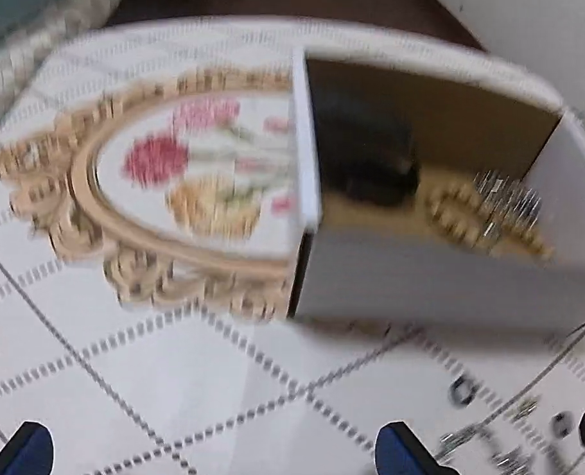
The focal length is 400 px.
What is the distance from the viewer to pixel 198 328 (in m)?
0.17

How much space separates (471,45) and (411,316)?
157.3 centimetres

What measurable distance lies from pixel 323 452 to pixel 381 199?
0.14 m

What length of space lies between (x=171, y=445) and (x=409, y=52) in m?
0.39

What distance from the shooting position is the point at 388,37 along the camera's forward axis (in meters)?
0.37

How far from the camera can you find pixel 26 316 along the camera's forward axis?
0.547 feet

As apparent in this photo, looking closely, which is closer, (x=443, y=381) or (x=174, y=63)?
(x=443, y=381)

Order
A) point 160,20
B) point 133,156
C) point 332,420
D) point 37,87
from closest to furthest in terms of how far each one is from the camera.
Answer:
point 332,420 < point 133,156 < point 37,87 < point 160,20

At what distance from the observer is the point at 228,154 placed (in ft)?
0.79

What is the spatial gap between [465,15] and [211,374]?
172.4 centimetres

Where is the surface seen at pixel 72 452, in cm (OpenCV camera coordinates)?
(-9.4, 9.3, 13.3)

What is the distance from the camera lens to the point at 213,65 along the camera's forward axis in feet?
1.00

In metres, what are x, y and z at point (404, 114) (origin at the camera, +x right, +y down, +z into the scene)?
(0.068, -0.074, 0.220)

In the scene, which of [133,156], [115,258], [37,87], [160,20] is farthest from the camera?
[160,20]

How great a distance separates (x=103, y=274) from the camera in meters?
0.19

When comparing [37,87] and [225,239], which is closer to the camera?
[225,239]

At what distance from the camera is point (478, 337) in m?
0.19

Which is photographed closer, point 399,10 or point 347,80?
point 347,80

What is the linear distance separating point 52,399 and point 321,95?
7.79 inches

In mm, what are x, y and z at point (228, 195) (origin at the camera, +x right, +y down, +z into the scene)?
(-35, -24, 222)

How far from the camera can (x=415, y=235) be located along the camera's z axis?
217mm

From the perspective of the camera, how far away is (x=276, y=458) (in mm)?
145

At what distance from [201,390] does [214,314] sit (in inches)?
1.46
